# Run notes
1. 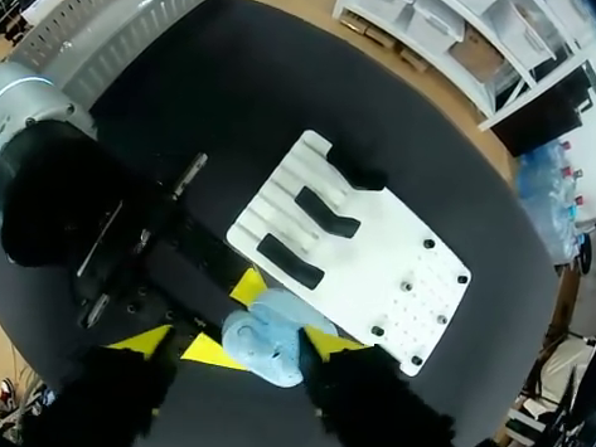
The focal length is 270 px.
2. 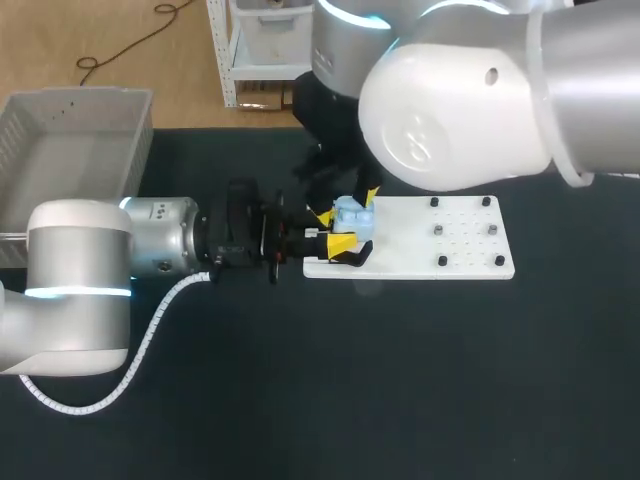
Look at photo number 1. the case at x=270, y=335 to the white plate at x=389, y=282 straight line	21.1 centimetres
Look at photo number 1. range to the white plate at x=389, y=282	29.0 centimetres
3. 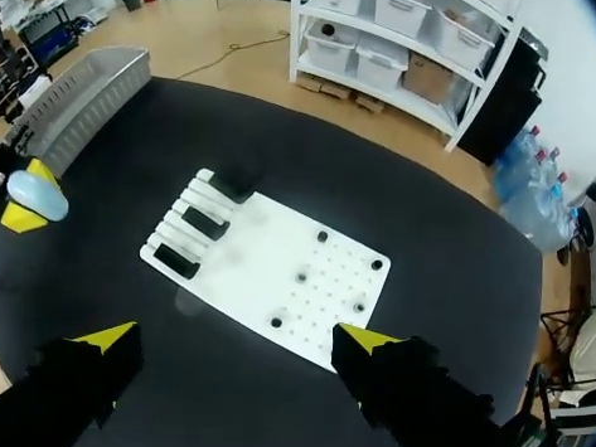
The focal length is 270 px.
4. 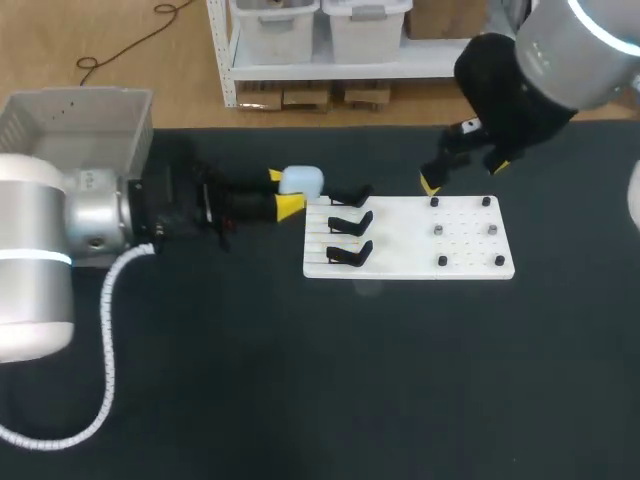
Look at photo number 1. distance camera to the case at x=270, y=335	11.6 centimetres
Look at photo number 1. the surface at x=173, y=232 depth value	13.0 centimetres
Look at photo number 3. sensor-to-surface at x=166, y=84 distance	46.3 centimetres
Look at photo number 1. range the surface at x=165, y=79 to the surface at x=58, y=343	37.8 centimetres
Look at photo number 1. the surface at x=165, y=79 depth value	28.2 centimetres
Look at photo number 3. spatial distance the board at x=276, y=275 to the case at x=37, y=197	26.1 centimetres
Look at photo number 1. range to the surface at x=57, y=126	8.0 centimetres
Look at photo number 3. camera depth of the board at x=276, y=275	31.4 centimetres
